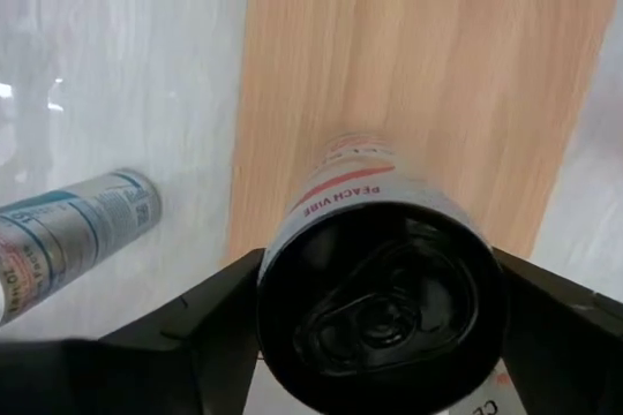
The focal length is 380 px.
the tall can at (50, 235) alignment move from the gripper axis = 158 mm to the left / 24 mm down.
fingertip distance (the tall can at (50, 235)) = 176 mm.
